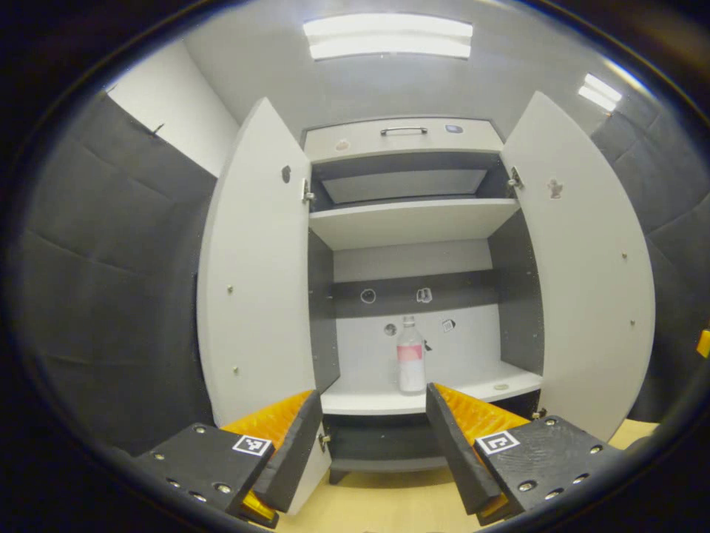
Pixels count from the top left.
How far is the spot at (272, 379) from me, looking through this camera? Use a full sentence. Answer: The distance from the camera to the spot at (272, 379) is 299 millimeters.
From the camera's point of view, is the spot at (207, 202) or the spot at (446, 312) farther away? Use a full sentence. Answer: Between the spot at (446, 312) and the spot at (207, 202), the object deeper in the scene is the spot at (207, 202).
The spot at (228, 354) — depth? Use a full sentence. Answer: Seen from the camera, the spot at (228, 354) lies at a depth of 223 millimeters.
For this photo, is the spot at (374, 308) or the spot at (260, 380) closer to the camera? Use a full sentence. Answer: Of the spot at (374, 308) and the spot at (260, 380), the one in front from the camera's view is the spot at (260, 380).
